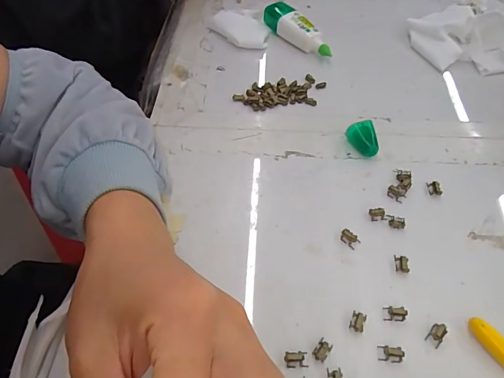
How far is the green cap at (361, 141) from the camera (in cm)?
34.0
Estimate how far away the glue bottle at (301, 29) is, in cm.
43.7
